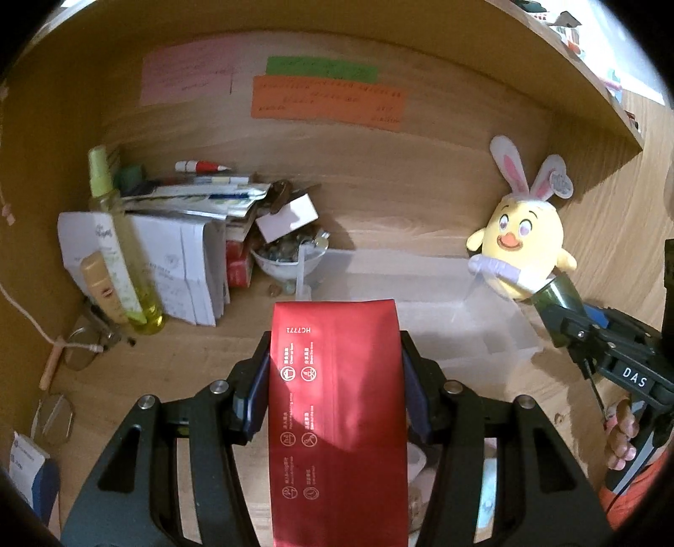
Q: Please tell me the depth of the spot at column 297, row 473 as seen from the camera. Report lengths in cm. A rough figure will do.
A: 7 centimetres
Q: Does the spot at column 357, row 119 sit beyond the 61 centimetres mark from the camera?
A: no
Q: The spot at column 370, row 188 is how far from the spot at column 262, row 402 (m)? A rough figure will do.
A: 0.35 metres
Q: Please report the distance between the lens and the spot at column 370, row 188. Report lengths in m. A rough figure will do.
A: 0.38 metres
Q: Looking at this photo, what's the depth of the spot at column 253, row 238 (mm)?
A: 322 millimetres
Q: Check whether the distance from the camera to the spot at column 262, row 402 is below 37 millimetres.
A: no
